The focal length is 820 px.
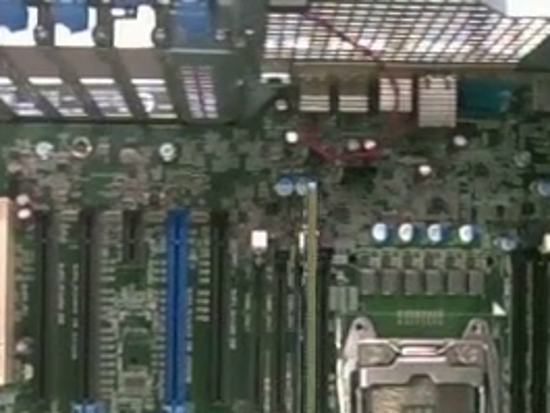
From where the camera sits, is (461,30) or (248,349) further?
(248,349)

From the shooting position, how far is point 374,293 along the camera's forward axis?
390 millimetres

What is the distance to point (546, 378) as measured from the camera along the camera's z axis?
1.266 feet

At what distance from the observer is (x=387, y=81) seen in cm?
37.6

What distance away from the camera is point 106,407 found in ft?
1.240

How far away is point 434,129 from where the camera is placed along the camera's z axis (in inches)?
15.78

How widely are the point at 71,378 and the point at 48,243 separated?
0.064 meters

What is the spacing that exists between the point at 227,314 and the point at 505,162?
15.3 centimetres

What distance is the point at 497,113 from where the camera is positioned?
403mm

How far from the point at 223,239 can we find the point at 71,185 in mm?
77

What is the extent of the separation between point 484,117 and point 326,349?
0.136 meters

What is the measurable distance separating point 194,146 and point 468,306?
0.152 m

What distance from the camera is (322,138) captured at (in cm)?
39.8

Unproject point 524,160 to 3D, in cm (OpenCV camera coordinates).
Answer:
(12.0, -2.1, 40.1)

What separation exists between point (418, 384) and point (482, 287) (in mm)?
55

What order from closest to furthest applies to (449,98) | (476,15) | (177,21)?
(177,21) → (476,15) → (449,98)

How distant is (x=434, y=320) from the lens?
1.278ft

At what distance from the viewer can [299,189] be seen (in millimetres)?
387

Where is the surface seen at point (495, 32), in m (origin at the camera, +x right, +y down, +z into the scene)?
(0.086, -0.068, 0.331)

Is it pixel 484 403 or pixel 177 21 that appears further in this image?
pixel 484 403

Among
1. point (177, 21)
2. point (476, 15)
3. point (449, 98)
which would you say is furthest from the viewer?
point (449, 98)

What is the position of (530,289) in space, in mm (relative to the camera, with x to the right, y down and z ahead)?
(123, 40, 392)

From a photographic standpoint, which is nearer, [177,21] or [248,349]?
[177,21]
